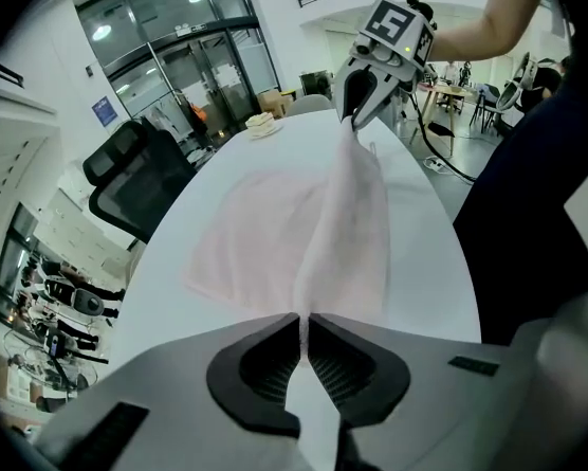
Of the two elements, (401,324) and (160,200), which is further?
(160,200)

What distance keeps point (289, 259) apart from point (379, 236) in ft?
0.42

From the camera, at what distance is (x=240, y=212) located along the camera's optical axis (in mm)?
314

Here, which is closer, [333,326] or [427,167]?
[333,326]

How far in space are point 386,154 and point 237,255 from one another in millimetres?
379

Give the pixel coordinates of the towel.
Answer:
[341, 228]

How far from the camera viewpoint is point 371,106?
0.573 feet

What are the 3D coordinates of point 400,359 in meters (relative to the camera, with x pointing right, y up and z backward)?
(0.041, -0.050, -0.046)

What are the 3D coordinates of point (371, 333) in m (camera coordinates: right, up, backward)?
(0.041, -0.053, -0.072)

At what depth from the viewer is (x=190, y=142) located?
2.88m

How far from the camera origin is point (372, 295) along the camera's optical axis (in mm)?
155

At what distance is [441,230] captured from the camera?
7.05 inches

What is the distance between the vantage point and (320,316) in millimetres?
99

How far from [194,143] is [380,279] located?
13.730 feet

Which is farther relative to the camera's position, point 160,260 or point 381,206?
point 160,260

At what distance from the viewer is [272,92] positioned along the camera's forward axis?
10.081 feet

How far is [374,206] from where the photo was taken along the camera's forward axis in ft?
0.74

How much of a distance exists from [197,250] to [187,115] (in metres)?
3.72
